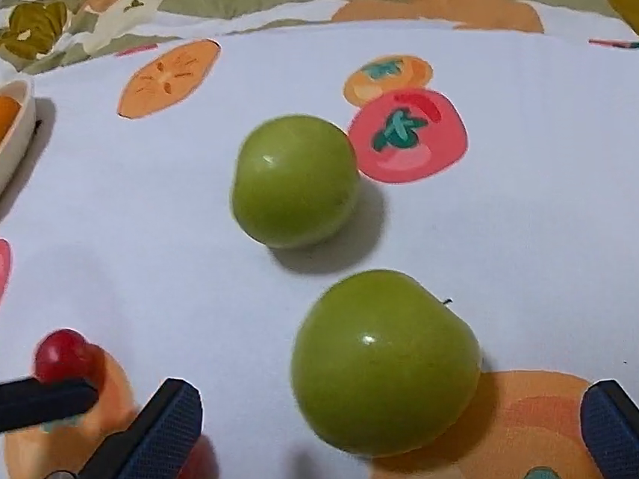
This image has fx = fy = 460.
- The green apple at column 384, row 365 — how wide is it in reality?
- To grasp the green apple at column 384, row 365, the gripper must open about 5.1 centimeters.
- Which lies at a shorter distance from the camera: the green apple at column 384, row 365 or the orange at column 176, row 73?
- Of the green apple at column 384, row 365 and the orange at column 176, row 73, the shallower in depth is the green apple.
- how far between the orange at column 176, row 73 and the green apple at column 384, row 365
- Measured in 3D, the distance from the orange at column 176, row 73 to the green apple at column 384, row 365 is 27.9 centimeters.
